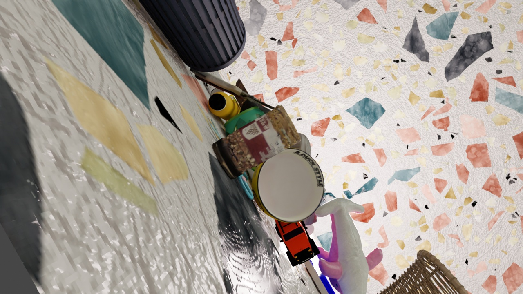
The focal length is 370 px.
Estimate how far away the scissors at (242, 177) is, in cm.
57.7
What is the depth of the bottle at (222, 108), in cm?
70.1
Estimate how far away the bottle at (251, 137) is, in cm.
49.7
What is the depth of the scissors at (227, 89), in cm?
70.2
